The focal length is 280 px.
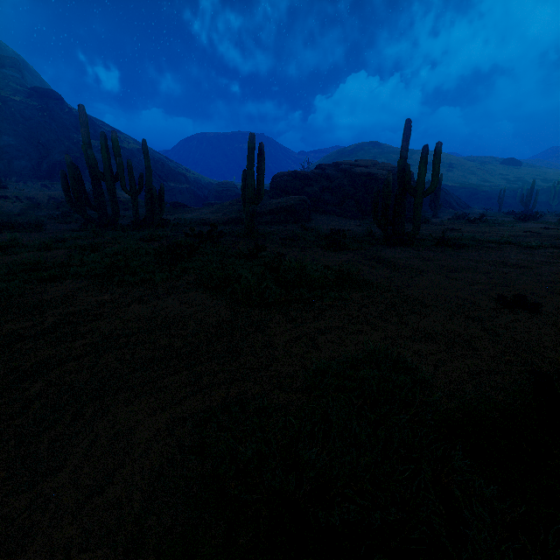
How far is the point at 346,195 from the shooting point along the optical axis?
20.8 meters

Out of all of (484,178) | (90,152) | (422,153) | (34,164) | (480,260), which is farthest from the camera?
(484,178)

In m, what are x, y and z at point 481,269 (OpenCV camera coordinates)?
(4.16, -0.21, 5.77)

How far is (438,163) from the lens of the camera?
852 cm

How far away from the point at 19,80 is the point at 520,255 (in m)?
73.5

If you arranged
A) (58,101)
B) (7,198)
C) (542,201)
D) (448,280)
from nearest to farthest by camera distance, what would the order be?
(448,280) < (7,198) < (58,101) < (542,201)

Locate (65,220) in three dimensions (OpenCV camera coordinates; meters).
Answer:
(-12.85, -3.59, 16.75)

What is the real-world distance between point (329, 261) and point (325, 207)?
14.5m

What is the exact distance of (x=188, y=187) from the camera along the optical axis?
149ft

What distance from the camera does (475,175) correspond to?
65.1 metres

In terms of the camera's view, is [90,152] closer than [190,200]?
Yes

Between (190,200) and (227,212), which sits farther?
(190,200)

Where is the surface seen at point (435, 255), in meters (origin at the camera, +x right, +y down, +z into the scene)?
(4.01, -0.62, 7.23)

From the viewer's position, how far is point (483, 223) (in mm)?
16219

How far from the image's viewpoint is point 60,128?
4131 centimetres

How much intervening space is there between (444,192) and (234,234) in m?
33.8

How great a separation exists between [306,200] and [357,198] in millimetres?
4678

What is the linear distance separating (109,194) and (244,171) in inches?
317

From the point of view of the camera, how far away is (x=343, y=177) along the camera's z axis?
21.9 m

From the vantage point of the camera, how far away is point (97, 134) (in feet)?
153

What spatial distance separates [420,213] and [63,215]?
20.2 meters

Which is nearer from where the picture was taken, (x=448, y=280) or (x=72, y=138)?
(x=448, y=280)

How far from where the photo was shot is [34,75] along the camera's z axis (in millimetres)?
67500
